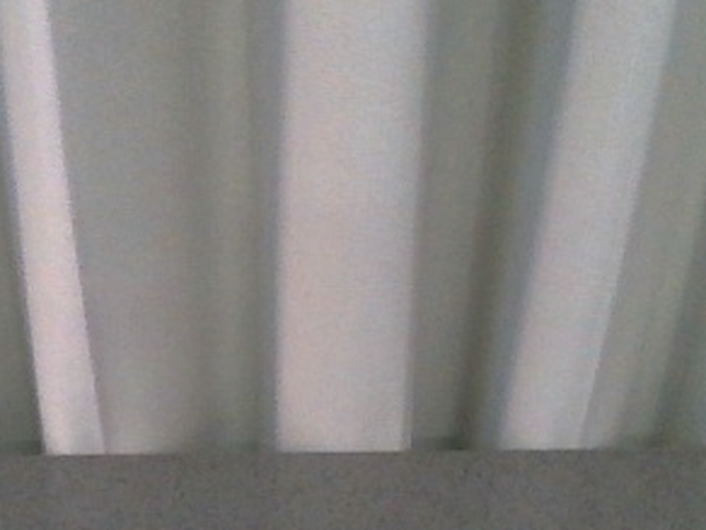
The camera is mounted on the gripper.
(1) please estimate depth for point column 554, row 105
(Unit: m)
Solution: 0.60 m.
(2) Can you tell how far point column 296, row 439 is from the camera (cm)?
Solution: 67 cm.
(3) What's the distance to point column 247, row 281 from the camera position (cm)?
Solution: 65 cm.
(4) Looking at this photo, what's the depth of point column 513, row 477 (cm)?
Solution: 63 cm.
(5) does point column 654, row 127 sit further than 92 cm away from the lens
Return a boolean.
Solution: False
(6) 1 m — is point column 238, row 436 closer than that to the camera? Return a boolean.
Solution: True
